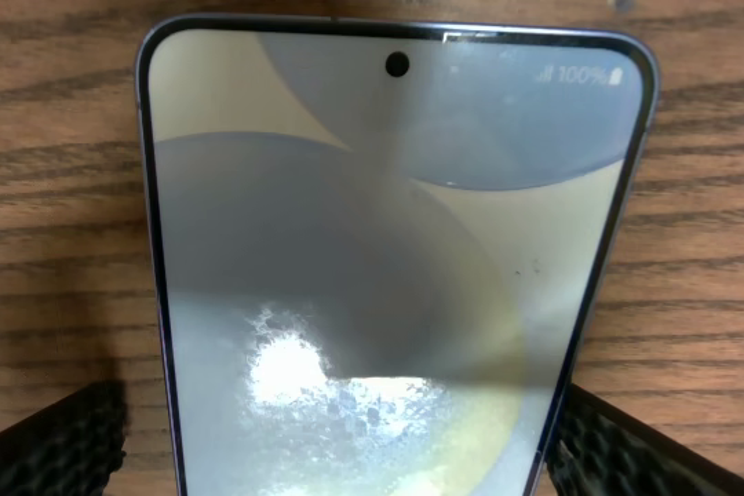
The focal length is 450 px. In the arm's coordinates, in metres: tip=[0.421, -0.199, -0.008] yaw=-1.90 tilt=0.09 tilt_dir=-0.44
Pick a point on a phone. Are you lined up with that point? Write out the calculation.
Phone: at (391, 160)
Where the gripper would land: (316, 407)
Gap right in the picture ≈ 0.011 m
Gap up in the picture ≈ 0.054 m
Picture right, in the arm's axes = (cos(yaw), sin(yaw)) = (cos(-1.90), sin(-1.90)) = (-0.323, -0.946)
Picture up, in the arm's axes = (-sin(yaw), cos(yaw)) = (0.946, -0.323)
Move = gap right × picture right + gap up × picture up = 0.011 × (-0.323, -0.946) + 0.054 × (0.946, -0.323) = (0.048, -0.028) m
Target = tip + move = (0.421, -0.199) + (0.048, -0.028) = (0.469, -0.227) m
Distance to move = √(0.048² + (-0.028)²) = 0.056 m
Lined up (within 0.02 m)? 0.056 ≥ 0.02, so no
